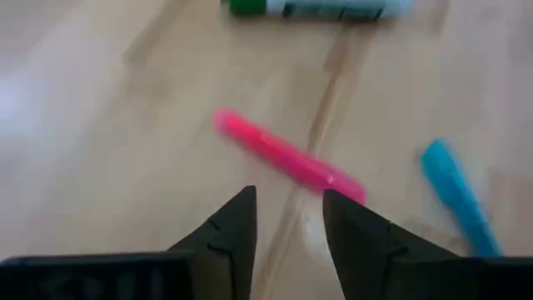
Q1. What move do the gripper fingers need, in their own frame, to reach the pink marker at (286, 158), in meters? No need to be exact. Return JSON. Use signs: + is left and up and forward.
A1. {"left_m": 0.00, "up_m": 0.00, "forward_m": 0.03}

